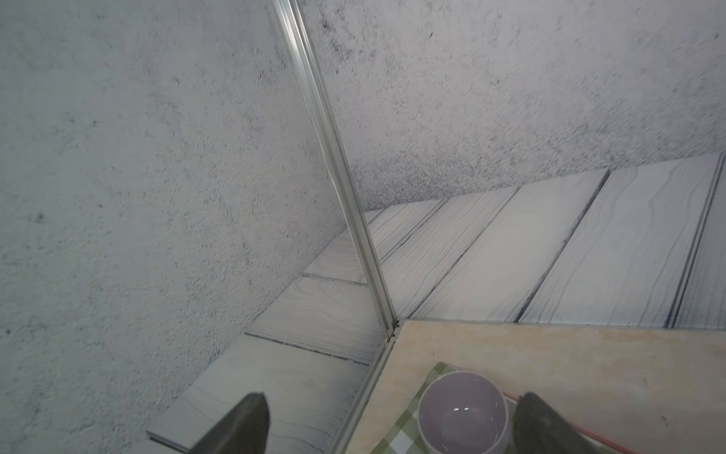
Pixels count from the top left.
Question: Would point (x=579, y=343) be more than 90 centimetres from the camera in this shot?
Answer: nope

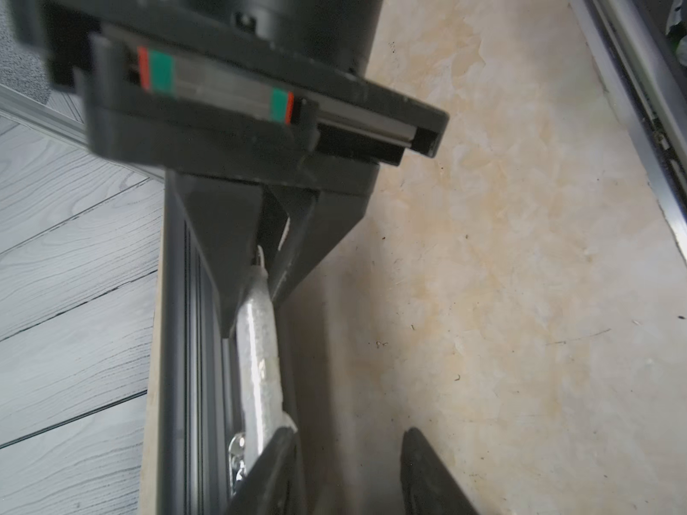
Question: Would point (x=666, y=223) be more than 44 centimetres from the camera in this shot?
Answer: nope

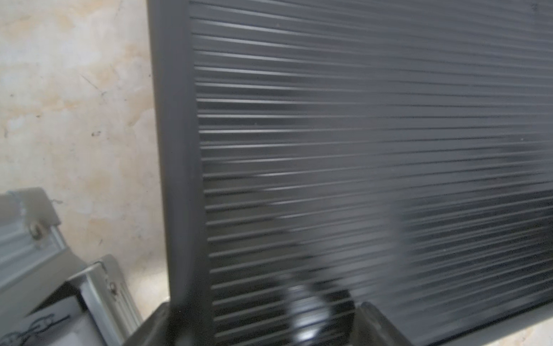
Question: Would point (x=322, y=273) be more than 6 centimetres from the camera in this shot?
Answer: yep

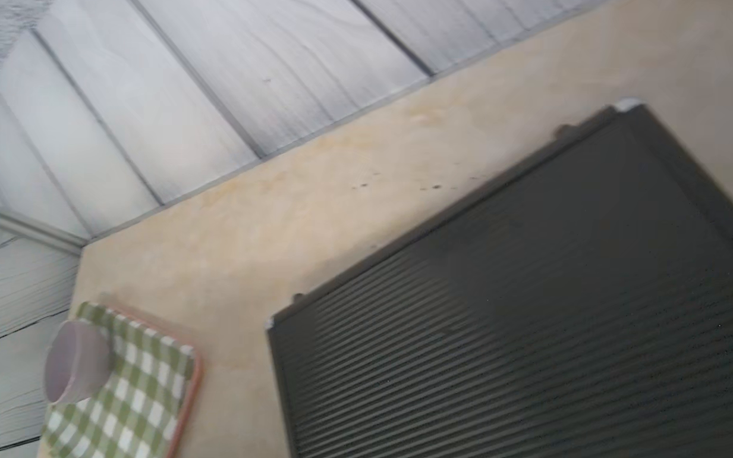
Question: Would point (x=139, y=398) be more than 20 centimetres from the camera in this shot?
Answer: yep

